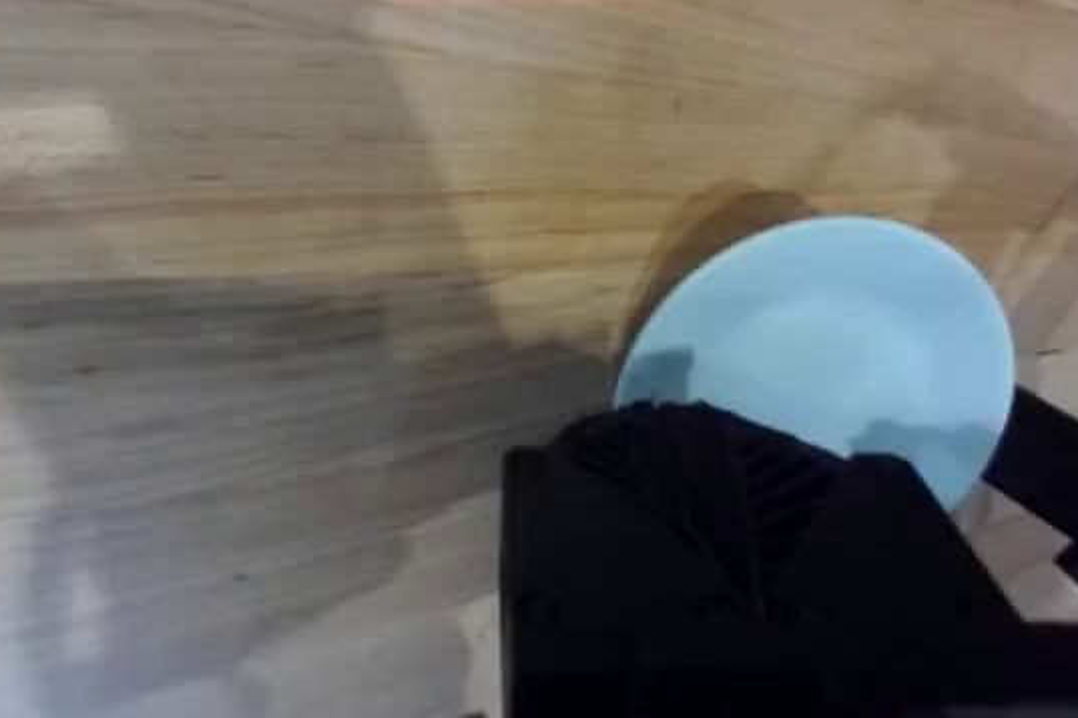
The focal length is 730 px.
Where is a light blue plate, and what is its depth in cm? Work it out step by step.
Pixel: (832, 329)
Edge pixels: (677, 288), (1012, 394)
Apparent size = sqrt((1012 - 677)^2 + (394 - 288)^2) = 351 px
True size ≈ 10.3 cm
Depth = focal length * true size / apparent size = 730 * 10.3 / 351 = 21.4 cm
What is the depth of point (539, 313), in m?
0.18
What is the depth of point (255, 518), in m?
0.16
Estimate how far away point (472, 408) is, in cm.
18.1
